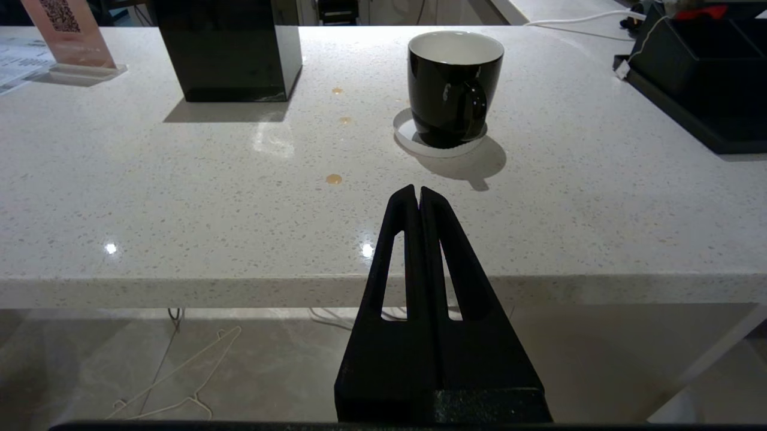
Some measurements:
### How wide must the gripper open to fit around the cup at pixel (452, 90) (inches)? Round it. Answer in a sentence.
For the cup at pixel (452, 90), the width is 3in.

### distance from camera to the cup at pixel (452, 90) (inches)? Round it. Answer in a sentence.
The z-distance from the camera to the cup at pixel (452, 90) is 14in.

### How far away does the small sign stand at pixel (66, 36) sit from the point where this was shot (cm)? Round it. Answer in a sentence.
From the lens, the small sign stand at pixel (66, 36) is about 54cm away.

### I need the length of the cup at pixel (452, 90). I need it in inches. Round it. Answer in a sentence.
The physical length of the cup at pixel (452, 90) comes to roughly 5in.

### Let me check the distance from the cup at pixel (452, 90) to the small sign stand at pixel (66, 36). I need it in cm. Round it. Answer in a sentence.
Measured point to point, the cup at pixel (452, 90) and the small sign stand at pixel (66, 36) are 55cm apart.

